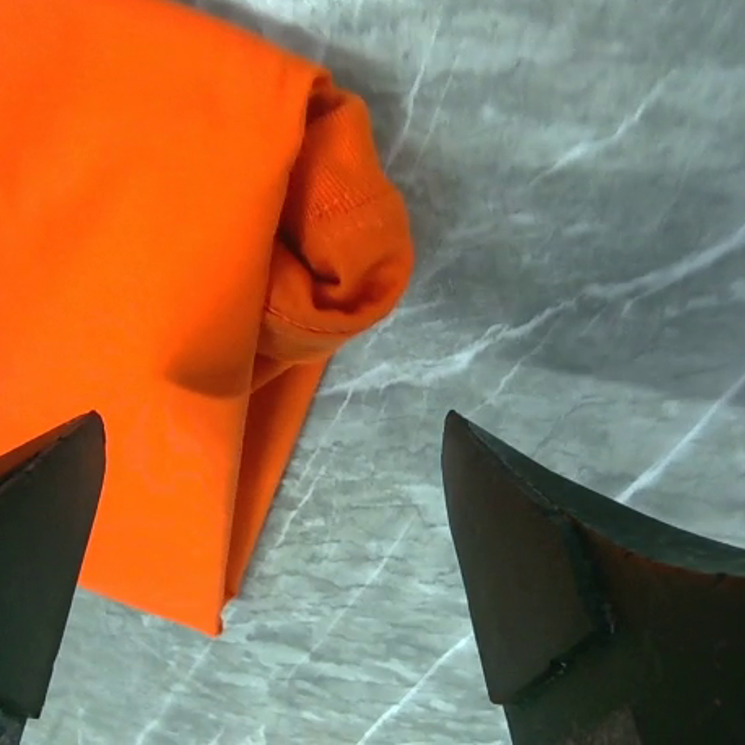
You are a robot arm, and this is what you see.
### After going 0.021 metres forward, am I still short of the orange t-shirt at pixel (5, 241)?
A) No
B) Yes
B) Yes

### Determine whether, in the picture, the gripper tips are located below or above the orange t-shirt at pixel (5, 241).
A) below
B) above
A) below

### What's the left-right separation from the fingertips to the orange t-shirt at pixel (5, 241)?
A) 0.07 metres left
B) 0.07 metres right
A) 0.07 metres left

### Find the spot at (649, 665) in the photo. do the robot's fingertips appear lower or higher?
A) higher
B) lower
A) higher

